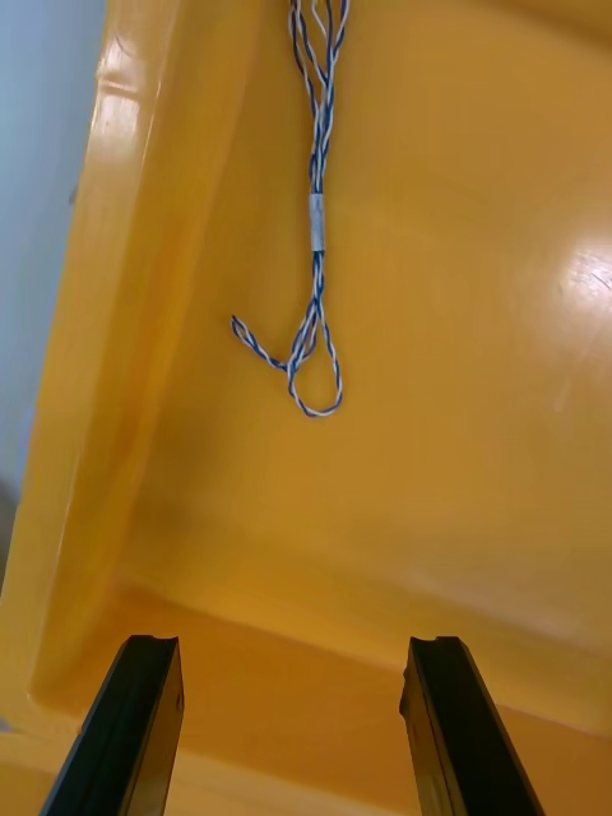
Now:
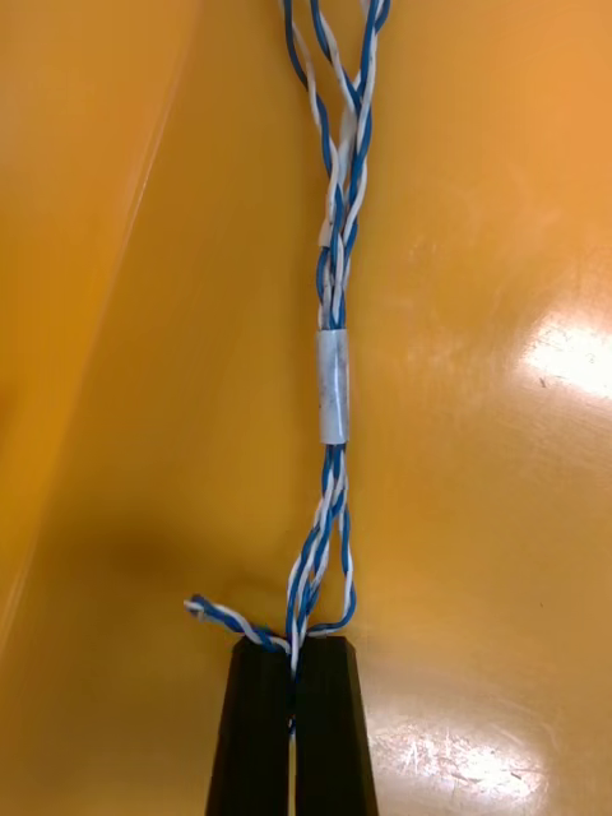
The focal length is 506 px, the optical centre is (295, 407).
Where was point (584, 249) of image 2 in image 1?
[452, 148]
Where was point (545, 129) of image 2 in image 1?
[426, 85]
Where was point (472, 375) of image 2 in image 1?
[395, 221]
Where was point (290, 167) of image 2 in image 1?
[295, 116]
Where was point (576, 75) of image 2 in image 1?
[441, 55]
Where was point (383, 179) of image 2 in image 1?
[342, 119]
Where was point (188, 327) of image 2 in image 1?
[248, 203]
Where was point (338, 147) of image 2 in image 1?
[319, 105]
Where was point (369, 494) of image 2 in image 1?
[344, 289]
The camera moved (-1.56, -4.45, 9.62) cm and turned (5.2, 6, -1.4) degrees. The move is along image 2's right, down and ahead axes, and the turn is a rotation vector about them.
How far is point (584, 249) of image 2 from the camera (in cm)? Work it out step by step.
In image 1: (452, 148)
Lens distortion: small
Corrected for the turn = (452, 148) rotated by (-5.2, -6, 1.4) degrees = (396, 212)
Disparity in x = 396 − 584 = -188 px
Pixels from centre = 396 − 295 = 101 px
Depth = (focal length × move right − pixels from centre × move ahead) ÷ disparity = (506 × (-1.56) − 101 × 9.62) ÷ (-188) = (-789.36 − 971.62) ÷ (-188) = -1760.98 ÷ (-188) = 9.4 cm
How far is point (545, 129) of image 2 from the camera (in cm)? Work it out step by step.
In image 1: (426, 85)
Lens distortion: small
Corrected for the turn = (426, 85) rotated by (-5.2, -6, 1.4) degrees = (372, 154)
Disparity in x = 372 − 545 = -173 px
Pixels from centre = 372 − 295 = 77 px
Depth = (focal length × move right − pixels from centre × move ahead) ÷ disparity = (506 × (-1.56) − 77 × 9.62) ÷ (-173) = (-789.36 − 740.74) ÷ (-173) = -1530.1 ÷ (-173) = 8.8 cm
